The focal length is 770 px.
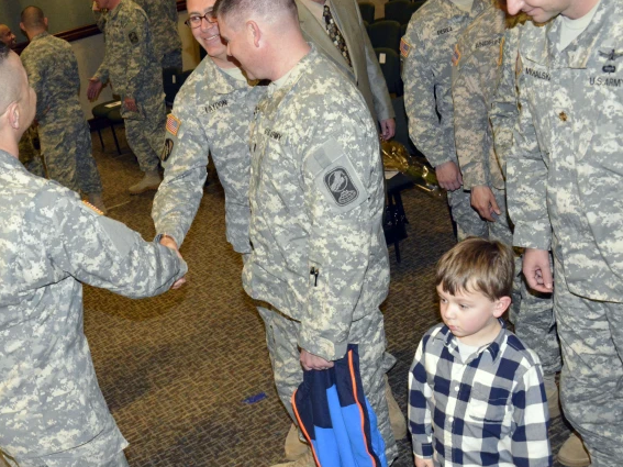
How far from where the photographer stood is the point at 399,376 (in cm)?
351

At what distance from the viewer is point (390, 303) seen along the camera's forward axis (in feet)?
13.5

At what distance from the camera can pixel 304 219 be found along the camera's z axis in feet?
7.60

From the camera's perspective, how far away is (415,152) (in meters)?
5.05

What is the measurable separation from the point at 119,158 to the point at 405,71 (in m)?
5.16

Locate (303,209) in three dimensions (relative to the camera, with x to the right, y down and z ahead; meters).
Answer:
(-0.02, -0.07, 2.30)

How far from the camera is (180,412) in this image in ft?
11.7

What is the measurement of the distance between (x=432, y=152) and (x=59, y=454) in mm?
2162

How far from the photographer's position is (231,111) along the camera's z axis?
2.78 meters

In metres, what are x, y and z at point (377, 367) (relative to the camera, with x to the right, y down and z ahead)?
(0.22, 0.45, 2.60)

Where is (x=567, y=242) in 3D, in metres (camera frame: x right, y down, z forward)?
(0.73, 0.03, 2.19)

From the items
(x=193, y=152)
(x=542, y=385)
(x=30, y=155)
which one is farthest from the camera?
(x=30, y=155)

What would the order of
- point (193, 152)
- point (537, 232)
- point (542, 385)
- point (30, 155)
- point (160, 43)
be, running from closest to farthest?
point (542, 385) → point (537, 232) → point (193, 152) → point (30, 155) → point (160, 43)

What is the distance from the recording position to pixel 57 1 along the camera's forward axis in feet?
30.7

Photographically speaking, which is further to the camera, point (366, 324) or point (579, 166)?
point (366, 324)

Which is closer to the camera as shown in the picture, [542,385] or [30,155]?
[542,385]

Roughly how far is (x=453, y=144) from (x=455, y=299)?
176 centimetres

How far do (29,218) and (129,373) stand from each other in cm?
223

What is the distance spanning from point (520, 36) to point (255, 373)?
7.00 ft

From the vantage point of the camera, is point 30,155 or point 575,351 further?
point 30,155

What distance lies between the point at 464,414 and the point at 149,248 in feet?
3.30

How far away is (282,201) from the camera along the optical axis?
232 centimetres

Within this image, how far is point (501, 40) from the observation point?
306 centimetres
